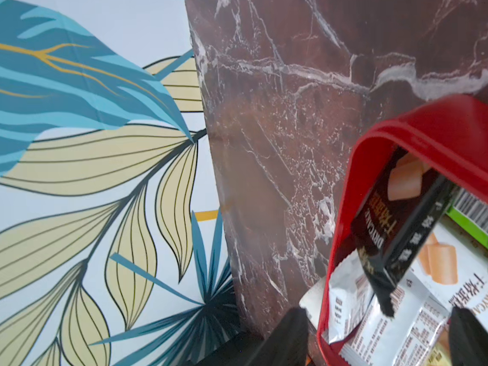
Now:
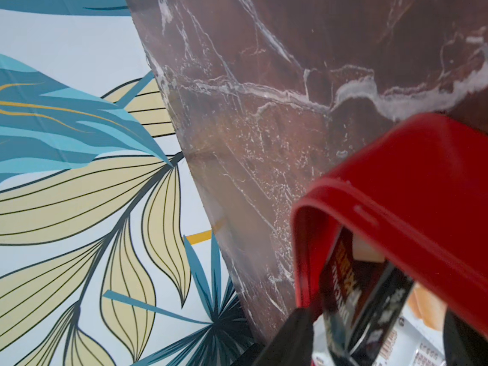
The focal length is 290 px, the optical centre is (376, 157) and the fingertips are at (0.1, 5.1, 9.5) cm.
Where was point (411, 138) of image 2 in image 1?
[447, 107]
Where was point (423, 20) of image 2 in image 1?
[463, 20]
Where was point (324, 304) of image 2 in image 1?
[358, 241]
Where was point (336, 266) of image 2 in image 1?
[369, 211]
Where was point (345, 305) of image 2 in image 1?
[380, 234]
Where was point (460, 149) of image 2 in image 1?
[484, 119]
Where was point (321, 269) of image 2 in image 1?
[353, 217]
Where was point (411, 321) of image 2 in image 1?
[420, 277]
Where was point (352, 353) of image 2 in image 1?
[386, 266]
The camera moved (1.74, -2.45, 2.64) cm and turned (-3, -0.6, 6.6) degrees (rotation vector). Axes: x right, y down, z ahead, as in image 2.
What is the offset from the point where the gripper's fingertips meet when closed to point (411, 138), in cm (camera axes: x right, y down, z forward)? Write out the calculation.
In image 1: (447, 107)
Lens distortion: small
Without the rotation = (447, 107) rotated by (3, 0.6, -6.6) degrees = (444, 83)
Disparity in y = 83 - 138 = -55 px
Pixels from centre = 83 - 157 = -74 px
Depth = (focal length * move down - pixels from centre * move ahead) / disparity = (290 * (-2.45) - (-74) * 2.64) / (-55) = (-710.5 - (-195.36)) / (-55) = -515.14 / (-55) = 9.4 cm
Right of the camera = (x - centre x) * depth / focal length = (411 - 376) * 9.4 / 290 = 1.1 cm
Down from the camera = (y - centre y) * depth / focal length = (138 - 157) * 9.4 / 290 = -0.6 cm
From the fingertips = (right, down, depth) - fingertips = (1.1, -0.6, 9.4) - (0.1, 5.1, 9.5) = (1.0, -5.7, -0.1) cm
Between the fingers? no
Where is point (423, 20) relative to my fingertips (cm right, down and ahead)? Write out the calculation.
In image 1: (463, 20)
Lens distortion: small
Without the rotation = (463, 20) rotated by (3, 0.6, -6.6) degrees = (451, -9)
Disparity in y = -9 - 20 = -29 px
Pixels from centre = -9 - 157 = -166 px
Depth = (focal length * move down - pixels from centre * move ahead) / disparity = (290 * (-2.45) - (-166) * 2.64) / (-29) = (-710.5 - (-438.24)) / (-29) = -272.26 / (-29) = 9.4 cm
Right of the camera ≈ 1.5 cm
Down from the camera ≈ -4.1 cm
From the fingertips = (right, down, depth) - fingertips = (1.5, -4.1, 9.4) - (0.1, 5.1, 9.5) = (1.4, -9.2, -0.1) cm
Between the fingers? no
